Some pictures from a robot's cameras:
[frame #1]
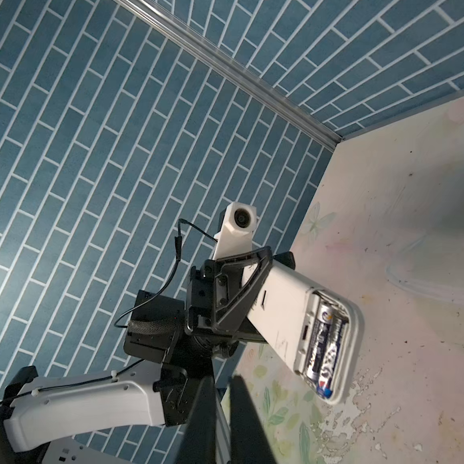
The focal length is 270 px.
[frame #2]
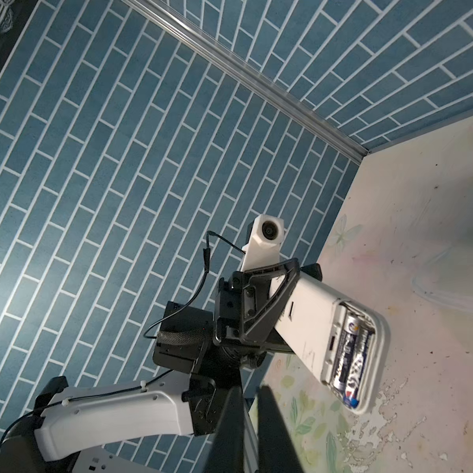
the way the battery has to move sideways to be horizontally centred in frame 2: left.
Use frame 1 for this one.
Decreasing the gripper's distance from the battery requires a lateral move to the right.
